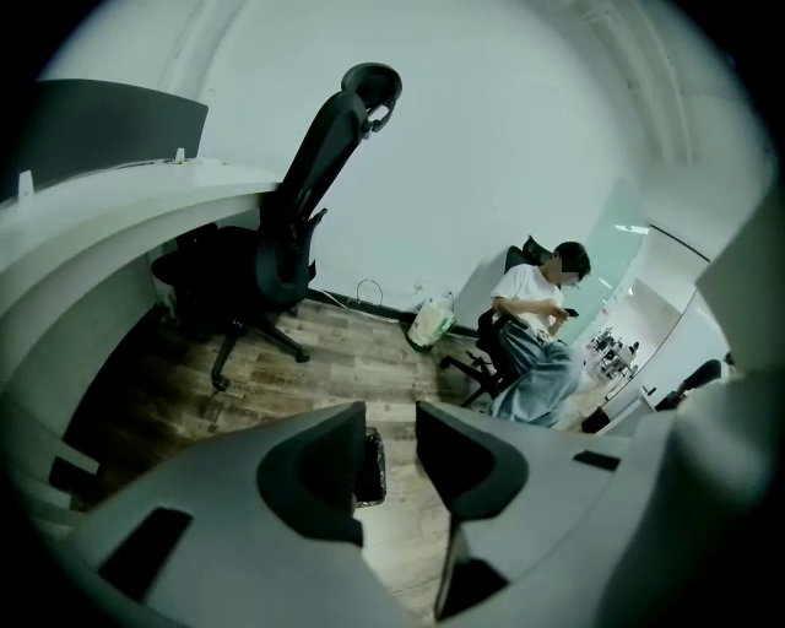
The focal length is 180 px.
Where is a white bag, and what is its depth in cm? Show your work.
Location: (432, 323)
Edges: (410, 342), (446, 307)
Size in pixels = √((446 - 410)² + (342 - 307)²) = 50 px
True size ≈ 35.4 cm
Depth = focal length × true size / size in pixels = 180 × 35.4 / 50 = 127.4 cm
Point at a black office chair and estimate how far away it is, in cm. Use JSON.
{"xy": [288, 244], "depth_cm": 54.5}
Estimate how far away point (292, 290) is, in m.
0.596
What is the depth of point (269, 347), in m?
0.844
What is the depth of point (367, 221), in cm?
100.4
